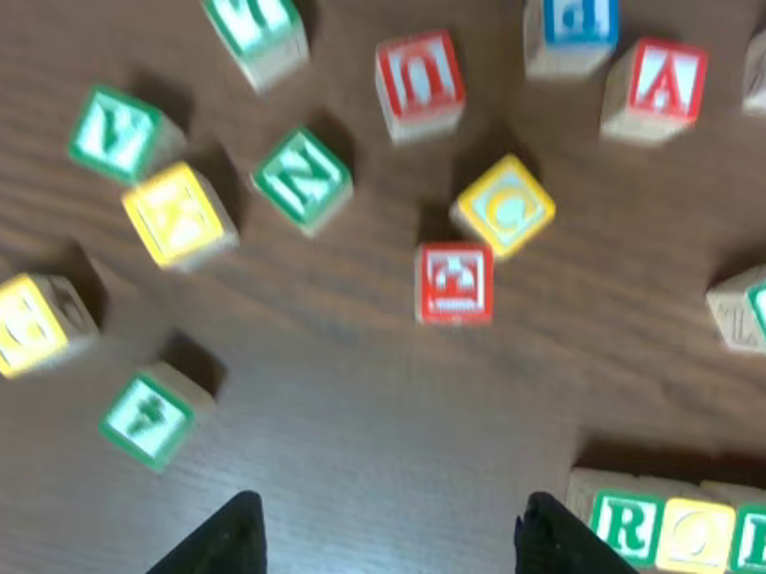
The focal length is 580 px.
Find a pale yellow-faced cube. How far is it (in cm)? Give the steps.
Position in the image: (175, 207)
Edge pixels: (143, 239), (216, 198)
Size in the image = sqrt((216 - 143)**2 + (239 - 198)**2) = 84 px
Real size ~ 3.3 cm
Distance from the camera = focal length * real size / size in the image = 580 * 3.3 / 84 = 22.8 cm
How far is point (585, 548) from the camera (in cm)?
7.4
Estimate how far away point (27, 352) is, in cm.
22.7
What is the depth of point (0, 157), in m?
0.253
